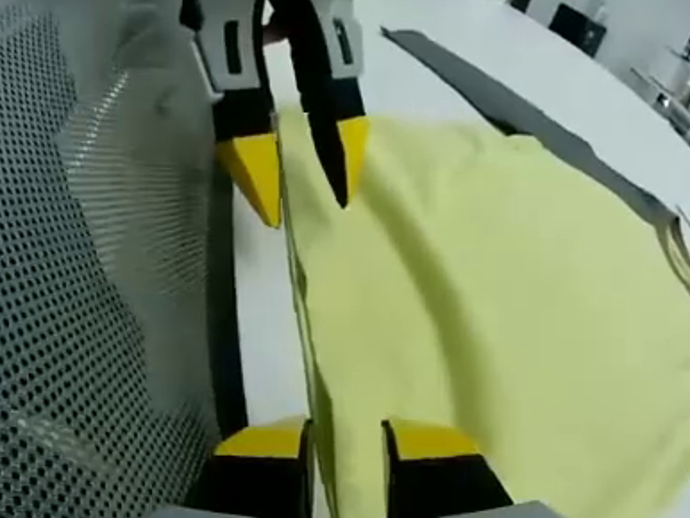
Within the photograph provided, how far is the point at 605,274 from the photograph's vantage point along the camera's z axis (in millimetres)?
239

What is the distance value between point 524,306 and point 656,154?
600 mm

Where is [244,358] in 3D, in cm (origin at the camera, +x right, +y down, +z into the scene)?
(-4.4, 4.3, 15.6)

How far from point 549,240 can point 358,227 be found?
14.5cm

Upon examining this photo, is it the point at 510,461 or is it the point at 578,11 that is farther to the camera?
the point at 578,11

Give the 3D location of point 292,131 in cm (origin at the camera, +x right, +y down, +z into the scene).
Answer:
(-3.9, -9.4, 26.6)

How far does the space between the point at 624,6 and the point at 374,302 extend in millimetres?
3182

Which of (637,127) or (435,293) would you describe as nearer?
(435,293)

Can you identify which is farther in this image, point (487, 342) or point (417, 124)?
point (417, 124)

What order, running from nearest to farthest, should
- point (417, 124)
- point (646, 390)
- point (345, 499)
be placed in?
point (345, 499) → point (646, 390) → point (417, 124)

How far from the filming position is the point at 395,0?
2.295ft

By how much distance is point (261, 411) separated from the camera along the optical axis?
0.468 feet

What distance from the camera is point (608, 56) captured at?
2016 mm

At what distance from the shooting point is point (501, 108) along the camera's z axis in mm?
389

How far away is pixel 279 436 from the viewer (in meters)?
0.097

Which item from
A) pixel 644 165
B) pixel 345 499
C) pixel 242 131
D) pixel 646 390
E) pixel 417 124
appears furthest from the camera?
pixel 644 165

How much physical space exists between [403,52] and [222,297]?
0.416 meters

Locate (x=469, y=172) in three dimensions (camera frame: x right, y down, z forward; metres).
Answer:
(0.094, -0.066, 0.272)

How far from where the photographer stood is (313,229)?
0.210 meters

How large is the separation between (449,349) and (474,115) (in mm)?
281

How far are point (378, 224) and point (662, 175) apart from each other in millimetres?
550

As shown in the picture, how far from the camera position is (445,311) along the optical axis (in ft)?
0.625

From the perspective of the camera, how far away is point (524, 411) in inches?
6.32
